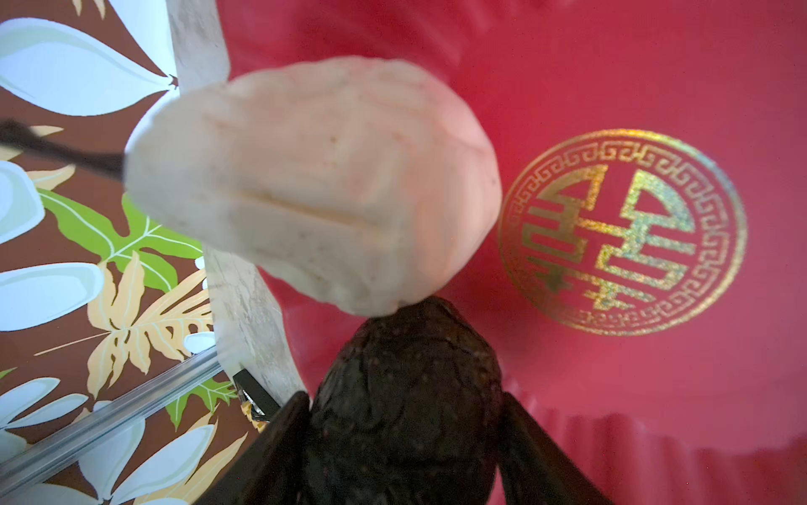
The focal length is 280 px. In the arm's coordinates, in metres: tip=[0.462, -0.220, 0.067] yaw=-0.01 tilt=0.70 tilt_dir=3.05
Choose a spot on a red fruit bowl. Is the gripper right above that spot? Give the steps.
Red fruit bowl: at (655, 88)
Going straight down, the gripper lands at: (399, 413)
Gap right in the image ≈ 0.041 m
Gap up in the image ≈ 0.090 m
Image right, in the arm's axes = (cos(yaw), sin(yaw)) = (cos(-0.01), sin(-0.01)) = (1.000, -0.010)
Image up, in the arm's axes = (-sin(yaw), cos(yaw)) = (0.010, 1.000)
Move = gap right × image right + gap up × image up = 0.041 × (1.000, -0.010) + 0.090 × (0.010, 1.000) = (0.042, 0.090) m
Goal = tip + move = (0.462, -0.220) + (0.042, 0.090) = (0.504, -0.130) m
Distance to move = √(0.042² + 0.090²) = 0.099 m
Lined up (within 0.02 m)? 0.099 ≥ 0.02, so no
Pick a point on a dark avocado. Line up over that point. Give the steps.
Dark avocado: at (406, 350)
Going straight down, the gripper lands at: (399, 413)
Gap right in the image ≈ 0.004 m
Gap up in the image ≈ 0.029 m
Image right, in the arm's axes = (cos(yaw), sin(yaw)) = (cos(-0.01), sin(-0.01)) = (1.000, -0.010)
Image up, in the arm's axes = (-sin(yaw), cos(yaw)) = (0.010, 1.000)
Move = gap right × image right + gap up × image up = 0.004 × (1.000, -0.010) + 0.029 × (0.010, 1.000) = (0.004, 0.029) m
Goal = tip + move = (0.462, -0.220) + (0.004, 0.029) = (0.466, -0.191) m
Distance to move = √(0.004² + 0.029²) = 0.029 m
Lined up to begin with (within 0.02 m)? 0.029 ≥ 0.02, so no
